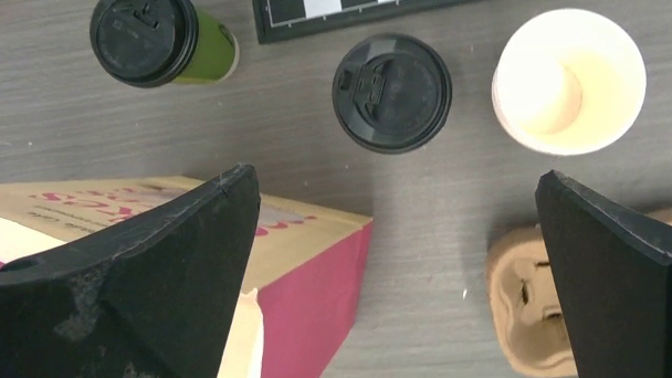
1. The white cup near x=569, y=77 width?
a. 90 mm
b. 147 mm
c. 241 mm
a. 90 mm
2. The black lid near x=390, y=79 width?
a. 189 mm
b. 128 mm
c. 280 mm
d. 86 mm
d. 86 mm
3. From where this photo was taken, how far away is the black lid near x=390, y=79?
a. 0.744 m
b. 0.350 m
b. 0.350 m
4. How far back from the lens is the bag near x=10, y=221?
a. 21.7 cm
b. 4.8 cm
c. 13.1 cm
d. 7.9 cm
a. 21.7 cm
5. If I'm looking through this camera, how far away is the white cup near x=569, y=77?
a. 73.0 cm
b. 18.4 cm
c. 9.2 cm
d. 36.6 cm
d. 36.6 cm
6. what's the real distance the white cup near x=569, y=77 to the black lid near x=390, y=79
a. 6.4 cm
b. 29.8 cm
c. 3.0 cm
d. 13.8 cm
d. 13.8 cm
